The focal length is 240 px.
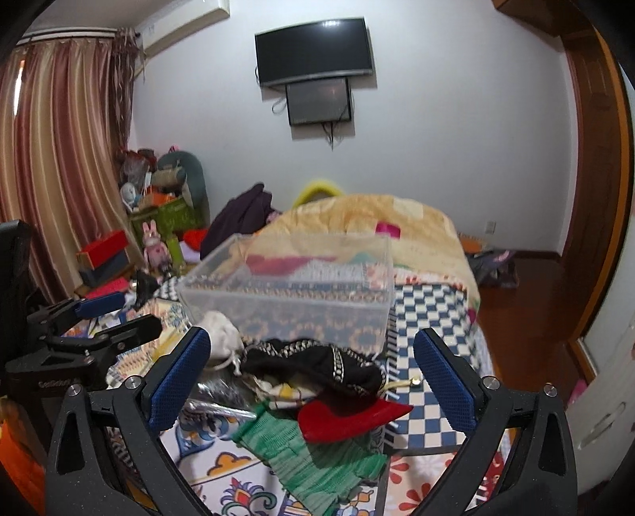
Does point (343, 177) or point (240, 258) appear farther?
point (343, 177)

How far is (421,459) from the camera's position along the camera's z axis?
137mm

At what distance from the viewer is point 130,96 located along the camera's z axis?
136.8 cm

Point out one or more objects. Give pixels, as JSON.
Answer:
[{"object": "television", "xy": [313, 49]}]

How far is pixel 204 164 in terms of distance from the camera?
5.536 feet

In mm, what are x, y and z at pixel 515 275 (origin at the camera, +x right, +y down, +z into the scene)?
(1329, 80, 1177)

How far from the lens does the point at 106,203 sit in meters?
1.329

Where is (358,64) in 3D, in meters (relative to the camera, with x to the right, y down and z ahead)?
(0.294, -1.202, 1.098)

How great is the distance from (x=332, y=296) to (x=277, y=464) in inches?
9.60

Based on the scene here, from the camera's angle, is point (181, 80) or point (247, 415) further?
point (181, 80)

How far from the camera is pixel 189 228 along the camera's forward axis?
169.6cm

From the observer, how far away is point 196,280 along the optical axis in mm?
308

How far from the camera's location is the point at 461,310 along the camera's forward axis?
11.43 inches

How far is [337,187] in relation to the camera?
1.597 metres

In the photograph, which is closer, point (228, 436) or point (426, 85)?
point (228, 436)

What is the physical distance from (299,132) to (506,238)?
1.736 m

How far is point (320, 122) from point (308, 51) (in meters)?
0.507

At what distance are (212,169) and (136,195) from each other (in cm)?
67.5
